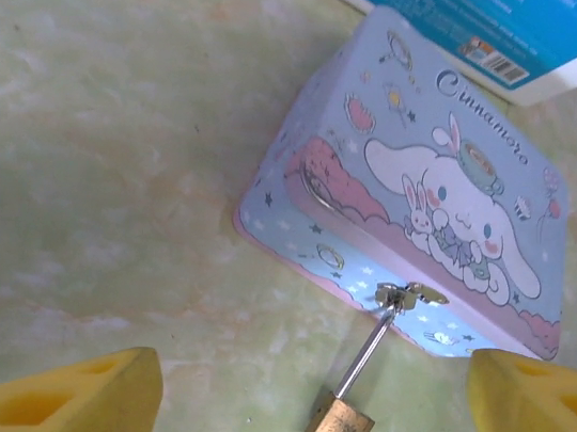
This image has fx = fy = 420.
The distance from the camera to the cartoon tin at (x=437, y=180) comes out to 20 cm.
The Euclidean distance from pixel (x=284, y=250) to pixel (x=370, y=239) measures 6 cm.
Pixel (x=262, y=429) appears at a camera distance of 20 cm.
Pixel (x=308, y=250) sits 21 cm from the camera.
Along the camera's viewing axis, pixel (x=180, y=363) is 19 cm out.
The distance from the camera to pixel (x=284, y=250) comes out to 22 cm.
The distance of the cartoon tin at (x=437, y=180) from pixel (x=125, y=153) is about 15 cm.
